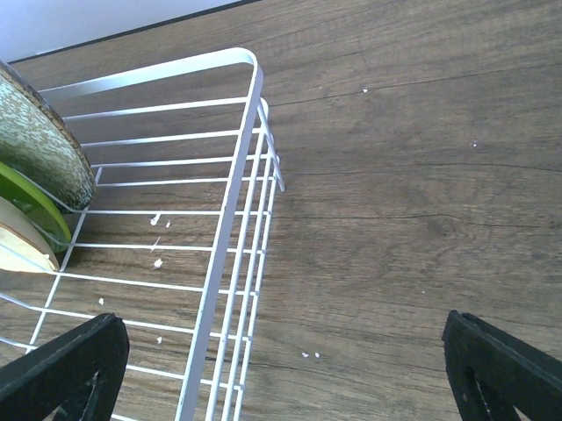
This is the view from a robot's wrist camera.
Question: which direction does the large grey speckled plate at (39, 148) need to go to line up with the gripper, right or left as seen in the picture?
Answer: right

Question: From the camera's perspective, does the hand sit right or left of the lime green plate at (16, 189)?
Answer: right

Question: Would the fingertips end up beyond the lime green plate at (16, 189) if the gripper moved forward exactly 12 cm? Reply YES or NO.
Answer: NO.

